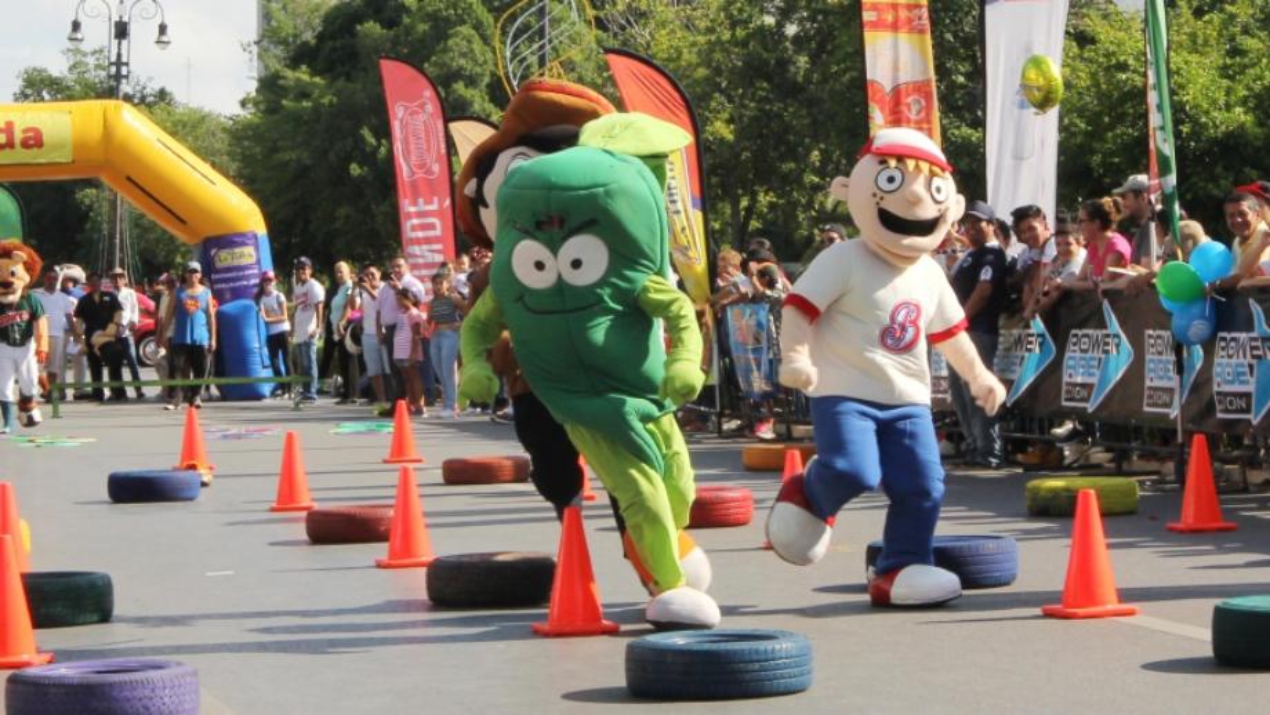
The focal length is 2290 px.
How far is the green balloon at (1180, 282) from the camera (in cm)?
1373.4
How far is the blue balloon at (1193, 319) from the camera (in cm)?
1384.4
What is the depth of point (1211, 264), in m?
13.758
